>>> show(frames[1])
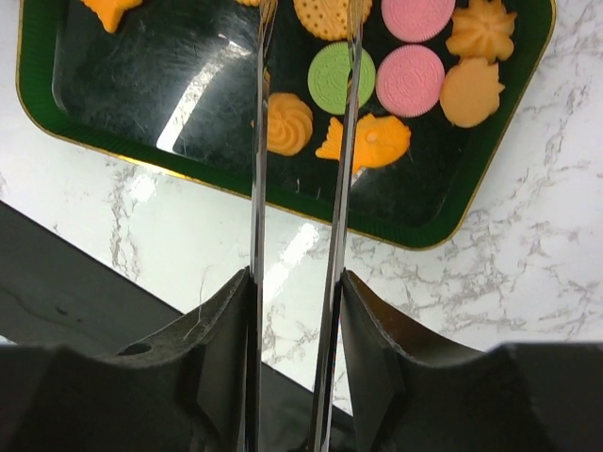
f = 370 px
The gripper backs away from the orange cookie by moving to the left.
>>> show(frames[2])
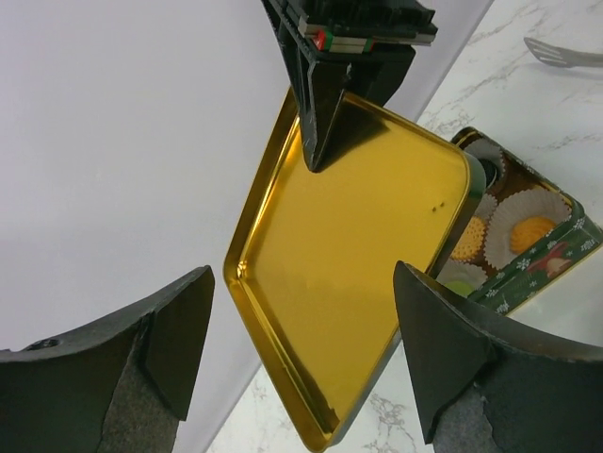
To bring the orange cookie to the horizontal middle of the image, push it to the left.
